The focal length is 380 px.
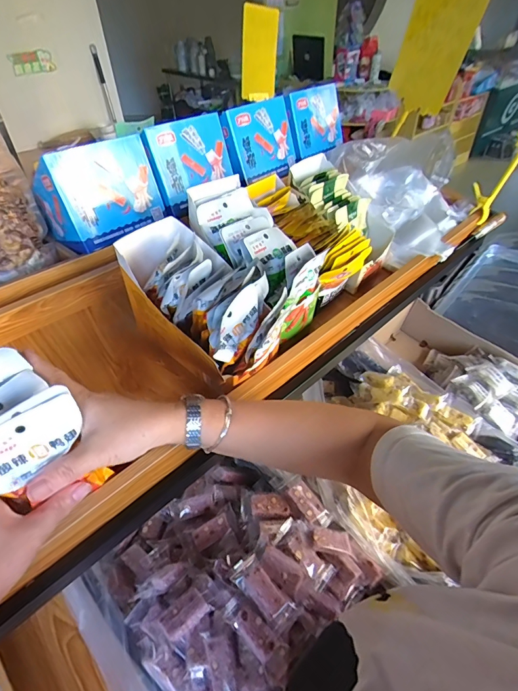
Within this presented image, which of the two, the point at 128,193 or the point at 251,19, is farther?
the point at 251,19

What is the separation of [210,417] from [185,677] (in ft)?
1.282

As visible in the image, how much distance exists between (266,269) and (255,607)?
0.466 m

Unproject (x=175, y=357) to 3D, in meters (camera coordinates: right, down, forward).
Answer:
(-0.120, 0.017, 0.542)

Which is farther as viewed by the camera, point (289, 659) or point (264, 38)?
point (264, 38)

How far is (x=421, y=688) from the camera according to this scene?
8.50 inches

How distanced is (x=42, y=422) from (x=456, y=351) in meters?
0.996

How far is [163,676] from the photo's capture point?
0.507m

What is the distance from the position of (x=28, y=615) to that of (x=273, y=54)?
4.609ft

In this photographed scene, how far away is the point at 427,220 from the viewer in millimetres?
695

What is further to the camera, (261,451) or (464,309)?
(464,309)

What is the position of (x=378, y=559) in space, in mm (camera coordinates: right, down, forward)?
(188, 338, 598)

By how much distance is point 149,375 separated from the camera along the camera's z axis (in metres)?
0.527

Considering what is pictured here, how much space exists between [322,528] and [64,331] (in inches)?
19.56

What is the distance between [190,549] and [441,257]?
2.184ft

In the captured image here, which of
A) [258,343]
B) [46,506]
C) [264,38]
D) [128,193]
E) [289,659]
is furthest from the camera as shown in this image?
[264,38]

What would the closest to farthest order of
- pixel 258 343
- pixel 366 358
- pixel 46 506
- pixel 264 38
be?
1. pixel 46 506
2. pixel 258 343
3. pixel 366 358
4. pixel 264 38

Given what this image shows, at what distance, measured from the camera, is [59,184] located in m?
0.570

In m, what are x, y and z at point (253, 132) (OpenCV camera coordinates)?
(-0.011, -0.433, 0.771)

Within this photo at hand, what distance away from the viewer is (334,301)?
64.9 cm

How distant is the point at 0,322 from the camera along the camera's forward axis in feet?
1.719

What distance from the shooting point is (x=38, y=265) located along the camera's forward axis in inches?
25.72

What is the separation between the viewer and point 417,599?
0.276 metres
